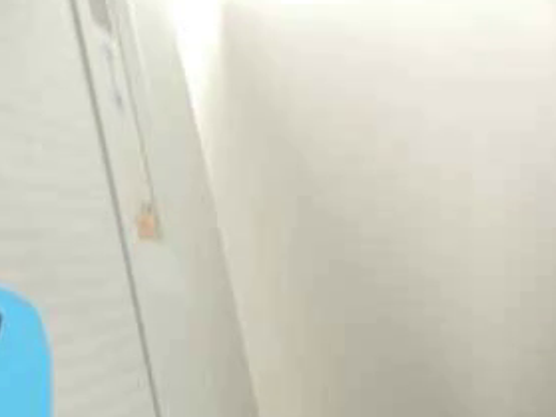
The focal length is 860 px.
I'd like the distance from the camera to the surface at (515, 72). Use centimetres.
~42.0 cm
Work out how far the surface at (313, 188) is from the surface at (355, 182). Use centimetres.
~2.4 cm
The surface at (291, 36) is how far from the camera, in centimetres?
~47.3 cm
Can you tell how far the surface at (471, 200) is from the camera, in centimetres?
~43.2 cm
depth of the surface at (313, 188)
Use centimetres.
~47.2 cm
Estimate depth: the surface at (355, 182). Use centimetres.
~46.0 cm
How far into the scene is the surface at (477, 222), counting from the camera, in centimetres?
~43.1 cm
